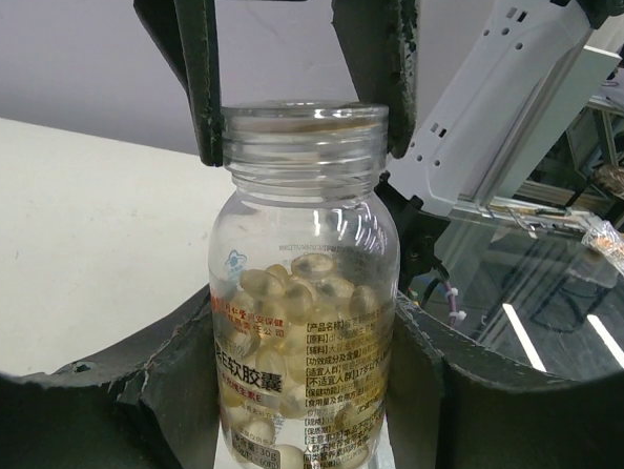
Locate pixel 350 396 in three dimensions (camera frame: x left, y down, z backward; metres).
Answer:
(-0.010, 0.042, -0.106)

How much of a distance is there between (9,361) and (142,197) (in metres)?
0.266

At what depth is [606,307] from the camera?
0.603m

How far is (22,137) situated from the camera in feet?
1.935

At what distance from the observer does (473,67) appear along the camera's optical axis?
356 millimetres

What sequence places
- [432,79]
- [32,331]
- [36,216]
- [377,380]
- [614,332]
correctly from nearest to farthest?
[377,380] → [32,331] → [36,216] → [614,332] → [432,79]

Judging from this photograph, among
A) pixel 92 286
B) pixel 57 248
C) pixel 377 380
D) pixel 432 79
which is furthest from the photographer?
pixel 432 79

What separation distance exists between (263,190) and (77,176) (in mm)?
550

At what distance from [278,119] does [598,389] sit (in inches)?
2.71

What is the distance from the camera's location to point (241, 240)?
0.325 ft

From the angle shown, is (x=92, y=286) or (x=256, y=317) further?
(x=92, y=286)

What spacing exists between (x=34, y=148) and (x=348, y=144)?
638mm

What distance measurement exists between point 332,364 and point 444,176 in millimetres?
313

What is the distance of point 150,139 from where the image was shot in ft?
2.271

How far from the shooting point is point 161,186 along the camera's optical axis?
1.880 ft

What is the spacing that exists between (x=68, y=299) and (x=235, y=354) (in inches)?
14.15

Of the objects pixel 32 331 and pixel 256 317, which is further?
pixel 32 331

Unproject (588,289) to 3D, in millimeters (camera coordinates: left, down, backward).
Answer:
(-423, 84, -630)

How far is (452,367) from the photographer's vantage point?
74 millimetres

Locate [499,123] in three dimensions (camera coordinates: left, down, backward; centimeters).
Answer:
(-16.4, -9.7, -36.3)

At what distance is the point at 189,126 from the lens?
0.685m

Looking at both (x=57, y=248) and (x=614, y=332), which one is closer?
(x=57, y=248)

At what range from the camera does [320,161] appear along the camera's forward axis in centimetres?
8.8
